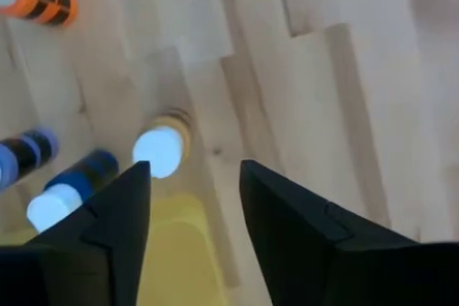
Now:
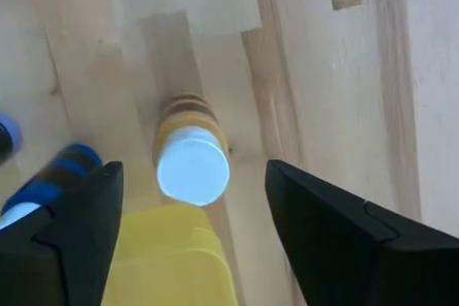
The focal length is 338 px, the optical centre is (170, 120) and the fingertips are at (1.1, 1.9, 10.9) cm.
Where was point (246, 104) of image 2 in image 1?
[228, 114]
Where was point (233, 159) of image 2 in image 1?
[218, 159]
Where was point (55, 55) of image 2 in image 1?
[82, 83]
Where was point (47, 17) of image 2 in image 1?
[75, 57]
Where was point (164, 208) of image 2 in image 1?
[167, 198]
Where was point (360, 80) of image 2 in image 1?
[319, 91]
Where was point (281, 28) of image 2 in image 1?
[251, 53]
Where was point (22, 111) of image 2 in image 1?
[58, 125]
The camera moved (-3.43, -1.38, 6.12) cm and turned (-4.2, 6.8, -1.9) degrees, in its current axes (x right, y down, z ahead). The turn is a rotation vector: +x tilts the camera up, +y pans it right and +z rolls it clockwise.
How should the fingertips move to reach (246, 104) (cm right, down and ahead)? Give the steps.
In image 1: (228, 114)
Lens distortion: small
With the camera's turn undone = (228, 114) rotated by (4.2, -6.8, 1.9) degrees = (188, 91)
Shift in x = 188 - 246 = -58 px
Pixels from centre = 188 - 170 = 18 px
Depth = (focal length * move right - pixels from centre * move ahead) / shift = (338 * (-3.43) - 18 * 6.12) / (-58) = (-1159.34 - 110.16) / (-58) = -1269.5 / (-58) = 21.9 cm
Right of the camera = (x - centre x) * depth / focal length = (246 - 170) * 21.9 / 338 = 4.9 cm
Down from the camera = (y - centre y) * depth / focal length = (104 - 120) * 21.9 / 338 = -1.0 cm
From the fingertips = (right, down, depth) - fingertips = (4.9, -1.0, 21.9) - (1.1, 1.9, 10.9) = (3.8, -2.9, 11.0) cm
Between the fingers? no
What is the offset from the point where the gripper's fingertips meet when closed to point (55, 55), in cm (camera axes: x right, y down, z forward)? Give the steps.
In image 1: (82, 83)
Lens distortion: small
With the camera's turn undone = (82, 83) rotated by (4.2, -6.8, 1.9) degrees = (38, 52)
Shift in x = 38 - 55 = -17 px
Pixels from centre = 38 - 170 = -132 px
Depth = (focal length * move right - pixels from centre * move ahead) / shift = (338 * (-3.43) - (-132) * 6.12) / (-17) = (-1159.34 - (-807.84)) / (-17) = -351.5 / (-17) = 20.7 cm
Right of the camera = (x - centre x) * depth / focal length = (55 - 170) * 20.7 / 338 = -7.0 cm
Down from the camera = (y - centre y) * depth / focal length = (55 - 120) * 20.7 / 338 = -4.0 cm
From the fingertips = (right, down, depth) - fingertips = (-7.0, -4.0, 20.7) - (1.1, 1.9, 10.9) = (-8.1, -5.9, 9.8) cm
Between the fingers? no
